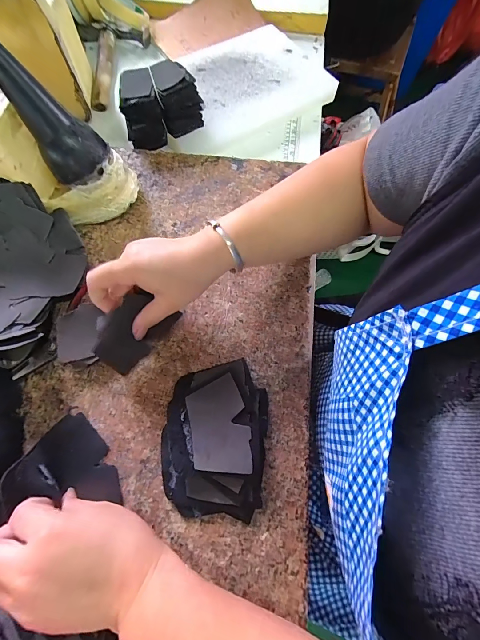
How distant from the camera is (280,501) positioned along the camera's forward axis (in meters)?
0.29

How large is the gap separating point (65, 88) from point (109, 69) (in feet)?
0.39

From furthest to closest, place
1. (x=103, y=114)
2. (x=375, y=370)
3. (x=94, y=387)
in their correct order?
1. (x=103, y=114)
2. (x=94, y=387)
3. (x=375, y=370)

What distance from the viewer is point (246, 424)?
295 mm

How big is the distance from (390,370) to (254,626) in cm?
19.2

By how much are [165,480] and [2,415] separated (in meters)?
0.17

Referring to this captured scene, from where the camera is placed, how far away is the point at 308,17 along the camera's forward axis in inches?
23.13

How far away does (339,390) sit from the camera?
216mm

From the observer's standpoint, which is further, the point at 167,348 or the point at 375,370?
the point at 167,348

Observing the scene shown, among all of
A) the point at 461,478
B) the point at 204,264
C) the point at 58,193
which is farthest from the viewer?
the point at 58,193

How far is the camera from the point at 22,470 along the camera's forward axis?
0.840 ft

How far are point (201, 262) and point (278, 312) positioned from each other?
122 mm

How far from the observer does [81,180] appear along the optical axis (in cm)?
34.8

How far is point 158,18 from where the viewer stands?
0.59 meters

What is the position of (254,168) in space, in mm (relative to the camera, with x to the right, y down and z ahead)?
(20, -215, 440)

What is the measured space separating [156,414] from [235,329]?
123mm

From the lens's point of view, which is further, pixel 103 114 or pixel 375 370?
pixel 103 114

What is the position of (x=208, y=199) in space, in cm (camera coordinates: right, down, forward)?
(-4.2, -16.2, 41.7)

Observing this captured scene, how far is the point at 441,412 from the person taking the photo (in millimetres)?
156

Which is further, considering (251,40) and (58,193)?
(251,40)

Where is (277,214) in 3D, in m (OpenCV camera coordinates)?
(0.036, -0.101, 0.297)

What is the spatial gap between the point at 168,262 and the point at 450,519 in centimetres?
25.0

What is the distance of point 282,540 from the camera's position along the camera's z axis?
0.28 metres
